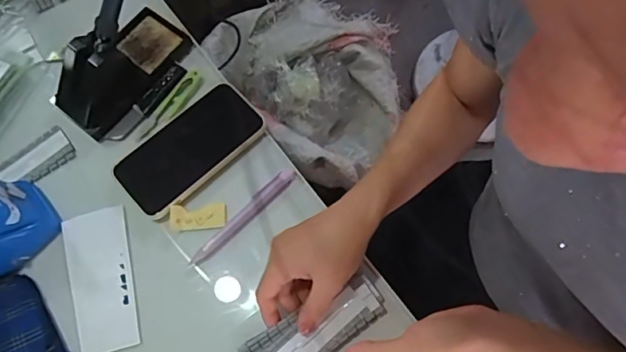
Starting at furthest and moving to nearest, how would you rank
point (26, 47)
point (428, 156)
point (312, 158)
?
point (312, 158) > point (26, 47) > point (428, 156)

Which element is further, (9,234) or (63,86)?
(63,86)

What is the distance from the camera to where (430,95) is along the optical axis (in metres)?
0.467

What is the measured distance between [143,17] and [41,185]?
0.763ft

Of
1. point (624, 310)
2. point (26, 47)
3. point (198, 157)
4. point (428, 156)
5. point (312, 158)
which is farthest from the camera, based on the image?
point (312, 158)

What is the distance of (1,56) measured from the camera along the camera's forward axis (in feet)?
1.838

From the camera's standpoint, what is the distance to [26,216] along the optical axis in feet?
1.547

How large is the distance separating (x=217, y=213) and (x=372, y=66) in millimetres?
608

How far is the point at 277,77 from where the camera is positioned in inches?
38.61

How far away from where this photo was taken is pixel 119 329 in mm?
464

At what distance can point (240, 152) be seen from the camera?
51.2 cm

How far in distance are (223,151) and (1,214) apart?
216mm

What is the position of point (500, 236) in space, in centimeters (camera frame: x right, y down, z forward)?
(18.6, 6.0, 46.7)

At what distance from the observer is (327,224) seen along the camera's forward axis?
407 millimetres

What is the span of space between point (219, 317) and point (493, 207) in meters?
0.299

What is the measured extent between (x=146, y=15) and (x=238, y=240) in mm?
305

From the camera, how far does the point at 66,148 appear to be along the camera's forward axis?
0.529 m

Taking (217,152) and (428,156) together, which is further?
(217,152)

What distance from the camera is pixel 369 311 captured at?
1.432 ft

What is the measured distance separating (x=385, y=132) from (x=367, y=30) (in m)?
0.221

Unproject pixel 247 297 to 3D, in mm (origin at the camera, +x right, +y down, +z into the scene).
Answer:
(-67, 124, 480)

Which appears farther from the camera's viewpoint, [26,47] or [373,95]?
[373,95]

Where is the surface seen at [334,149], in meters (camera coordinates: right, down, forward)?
(0.047, -0.060, 1.053)
